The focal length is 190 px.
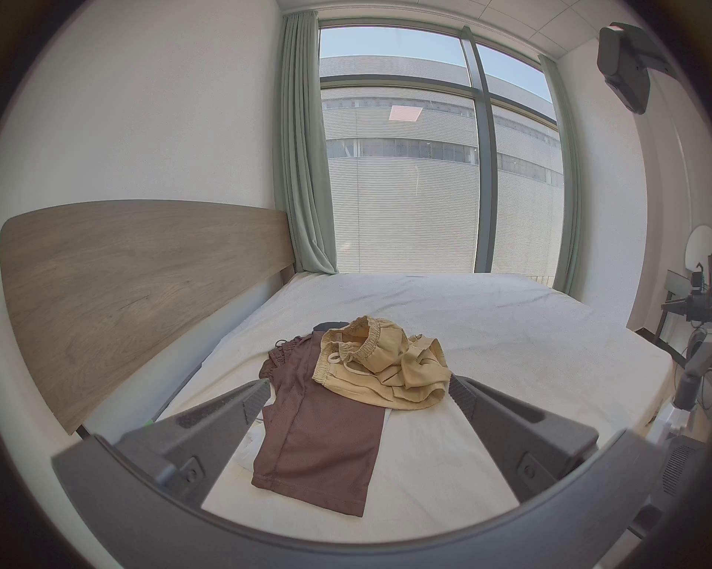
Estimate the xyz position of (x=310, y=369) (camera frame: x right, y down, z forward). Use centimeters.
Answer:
(-10.4, 19.4, 41.3)

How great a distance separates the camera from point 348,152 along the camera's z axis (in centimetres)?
134.5

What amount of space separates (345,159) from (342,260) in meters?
0.825

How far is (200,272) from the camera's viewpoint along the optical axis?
1.745ft

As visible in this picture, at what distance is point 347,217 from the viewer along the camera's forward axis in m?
1.485

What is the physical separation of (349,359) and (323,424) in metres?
0.154

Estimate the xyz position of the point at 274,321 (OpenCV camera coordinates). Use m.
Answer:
(-0.318, 0.142, 0.716)

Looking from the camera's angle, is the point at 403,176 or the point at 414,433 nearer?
the point at 414,433

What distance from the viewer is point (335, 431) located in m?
0.291

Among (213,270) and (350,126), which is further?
(350,126)

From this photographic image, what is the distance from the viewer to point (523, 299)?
87.8 centimetres

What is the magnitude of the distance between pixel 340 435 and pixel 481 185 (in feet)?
6.333

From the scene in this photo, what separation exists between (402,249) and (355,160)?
81.8cm

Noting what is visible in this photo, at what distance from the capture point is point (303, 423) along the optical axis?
294 mm

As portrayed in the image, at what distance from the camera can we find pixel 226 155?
2.183 feet

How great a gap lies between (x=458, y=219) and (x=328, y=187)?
1.115 m

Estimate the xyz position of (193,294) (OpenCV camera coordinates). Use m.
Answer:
(-0.510, 0.029, 0.492)

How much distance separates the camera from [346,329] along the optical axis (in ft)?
1.642

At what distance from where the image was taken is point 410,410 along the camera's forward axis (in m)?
0.364

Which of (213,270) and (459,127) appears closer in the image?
(213,270)

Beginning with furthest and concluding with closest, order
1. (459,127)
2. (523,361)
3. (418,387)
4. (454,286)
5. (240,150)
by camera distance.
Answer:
1. (459,127)
2. (454,286)
3. (240,150)
4. (523,361)
5. (418,387)

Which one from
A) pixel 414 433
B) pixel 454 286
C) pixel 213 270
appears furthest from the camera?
pixel 454 286

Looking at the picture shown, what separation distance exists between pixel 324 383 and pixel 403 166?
5.270 ft
